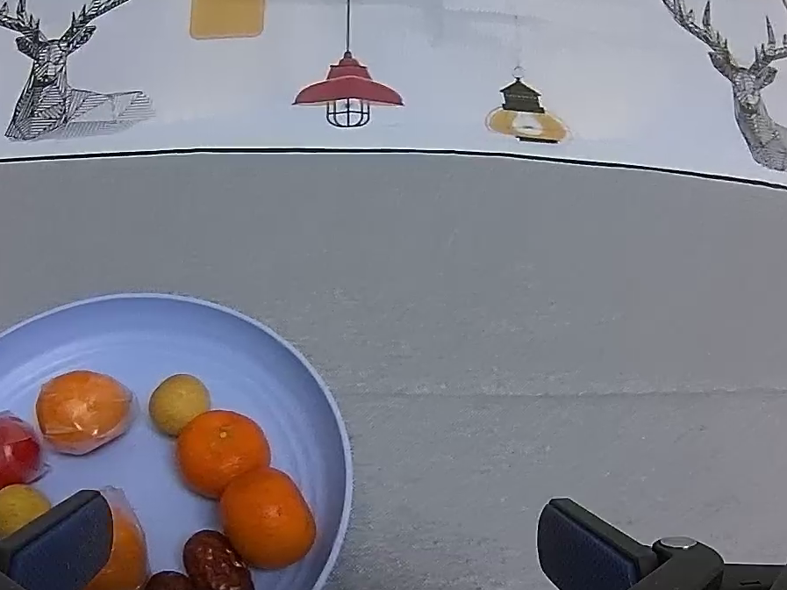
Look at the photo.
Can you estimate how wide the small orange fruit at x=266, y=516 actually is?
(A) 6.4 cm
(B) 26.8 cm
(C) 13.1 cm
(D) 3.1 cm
D
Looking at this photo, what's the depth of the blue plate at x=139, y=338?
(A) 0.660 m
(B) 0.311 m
B
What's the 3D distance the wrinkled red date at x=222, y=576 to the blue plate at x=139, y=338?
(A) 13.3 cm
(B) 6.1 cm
A
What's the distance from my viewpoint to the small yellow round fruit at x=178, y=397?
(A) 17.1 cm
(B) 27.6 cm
B
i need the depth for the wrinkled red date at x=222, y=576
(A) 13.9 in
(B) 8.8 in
B
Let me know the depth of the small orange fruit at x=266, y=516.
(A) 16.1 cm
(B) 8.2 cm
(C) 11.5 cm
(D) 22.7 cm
D
